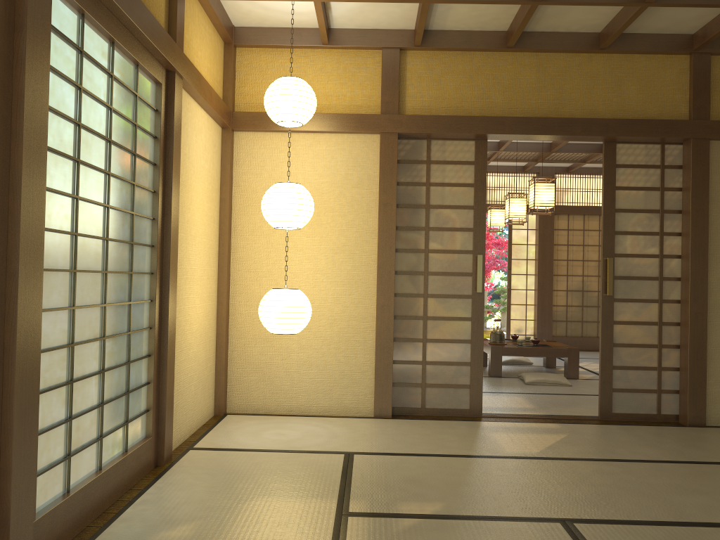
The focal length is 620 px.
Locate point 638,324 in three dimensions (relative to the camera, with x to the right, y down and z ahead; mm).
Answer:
(2230, 437, 5000)

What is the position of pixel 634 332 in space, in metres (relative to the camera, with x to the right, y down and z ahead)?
(2.20, 0.50, 5.00)

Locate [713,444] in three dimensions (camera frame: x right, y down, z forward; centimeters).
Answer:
(241, 119, 425)

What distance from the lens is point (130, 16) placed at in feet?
9.27

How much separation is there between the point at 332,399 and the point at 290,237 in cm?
132

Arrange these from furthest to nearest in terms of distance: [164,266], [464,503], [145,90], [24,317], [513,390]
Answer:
[513,390]
[164,266]
[145,90]
[464,503]
[24,317]

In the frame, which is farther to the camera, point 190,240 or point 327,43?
point 327,43

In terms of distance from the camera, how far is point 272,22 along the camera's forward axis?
4.80 meters

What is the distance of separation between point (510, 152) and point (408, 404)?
517 centimetres

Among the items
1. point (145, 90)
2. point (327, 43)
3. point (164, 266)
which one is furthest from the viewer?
point (327, 43)

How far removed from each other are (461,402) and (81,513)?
3.13m

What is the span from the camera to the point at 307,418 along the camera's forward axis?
476 centimetres

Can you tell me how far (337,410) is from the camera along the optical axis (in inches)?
193

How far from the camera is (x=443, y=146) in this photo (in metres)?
5.05

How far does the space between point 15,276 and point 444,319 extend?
11.6ft

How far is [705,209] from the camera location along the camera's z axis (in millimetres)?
4831

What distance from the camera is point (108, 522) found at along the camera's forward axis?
2.67m

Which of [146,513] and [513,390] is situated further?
[513,390]

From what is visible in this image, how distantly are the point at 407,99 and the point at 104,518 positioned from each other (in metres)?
3.61

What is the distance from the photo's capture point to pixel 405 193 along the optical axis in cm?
505

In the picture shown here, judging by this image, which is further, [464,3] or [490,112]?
[490,112]

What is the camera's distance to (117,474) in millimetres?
2951

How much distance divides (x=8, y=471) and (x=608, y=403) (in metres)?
4.33
